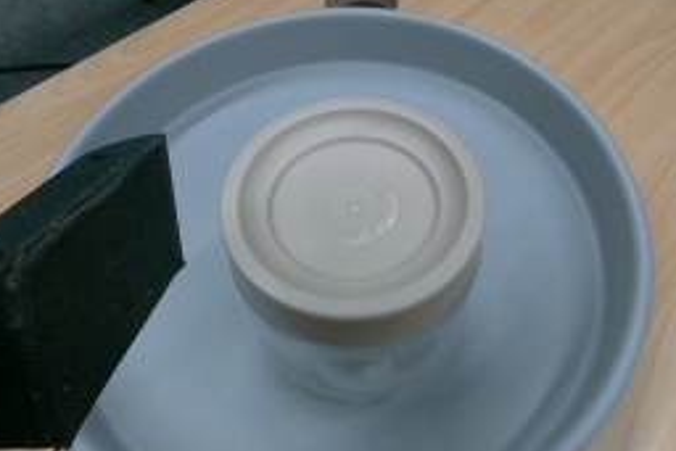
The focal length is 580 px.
The cream plastic lid at (355, 188) width, in millimetres? Digits only.
Answer:
73
